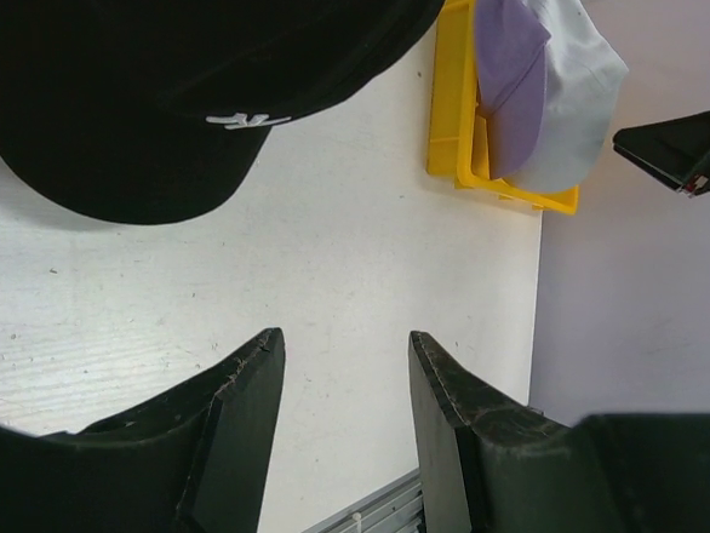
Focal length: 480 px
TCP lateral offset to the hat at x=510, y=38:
15 cm right.
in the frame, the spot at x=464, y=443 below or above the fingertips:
Below.
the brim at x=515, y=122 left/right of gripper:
Right.
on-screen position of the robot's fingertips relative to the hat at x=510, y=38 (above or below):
Below.
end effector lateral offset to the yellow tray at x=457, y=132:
11 cm right.
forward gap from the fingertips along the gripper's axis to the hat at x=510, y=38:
40 cm.
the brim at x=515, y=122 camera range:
49 cm.
